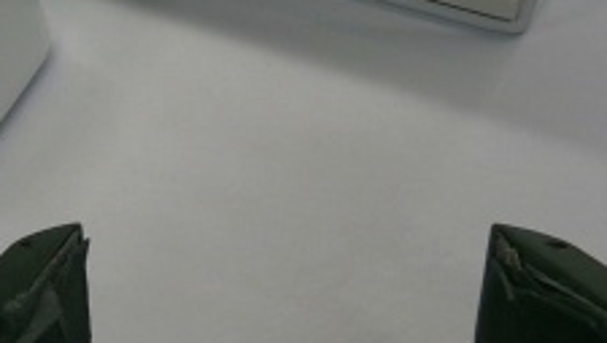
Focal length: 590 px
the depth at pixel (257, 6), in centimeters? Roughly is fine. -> Looks like 25 centimeters.
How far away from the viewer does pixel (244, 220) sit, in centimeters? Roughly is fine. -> Roughly 19 centimeters from the viewpoint.
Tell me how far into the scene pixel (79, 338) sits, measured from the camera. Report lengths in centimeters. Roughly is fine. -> It's about 8 centimeters away.
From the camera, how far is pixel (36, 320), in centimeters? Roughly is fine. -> Roughly 7 centimeters.
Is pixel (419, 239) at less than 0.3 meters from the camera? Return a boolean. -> true
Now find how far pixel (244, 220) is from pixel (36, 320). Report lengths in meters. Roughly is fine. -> Approximately 0.12 meters.
